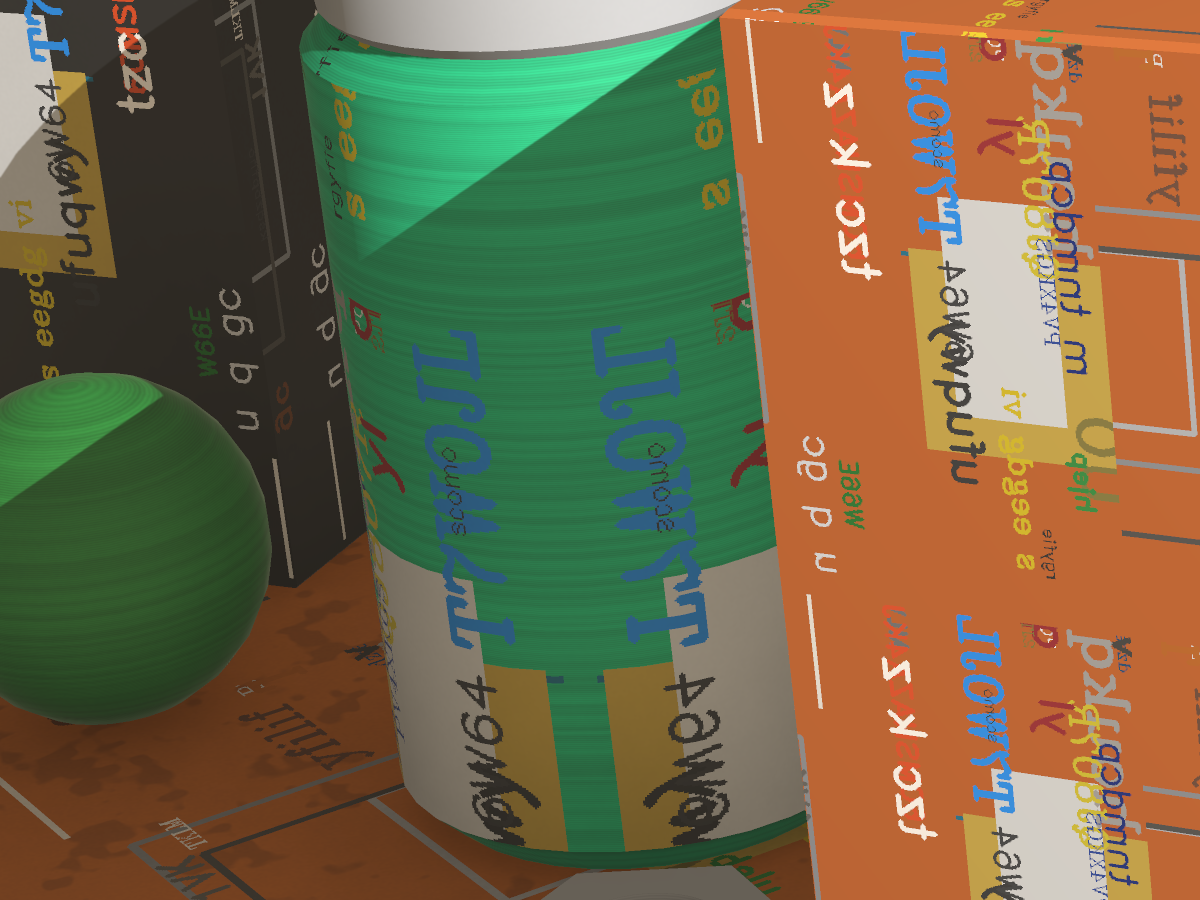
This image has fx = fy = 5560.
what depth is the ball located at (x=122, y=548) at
0.868 metres

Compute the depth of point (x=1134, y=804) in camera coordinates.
0.593 metres

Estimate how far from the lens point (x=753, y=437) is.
0.806 metres

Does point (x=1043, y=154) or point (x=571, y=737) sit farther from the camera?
point (x=571, y=737)

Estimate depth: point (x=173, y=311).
0.930 metres

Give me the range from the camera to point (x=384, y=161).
0.794 metres

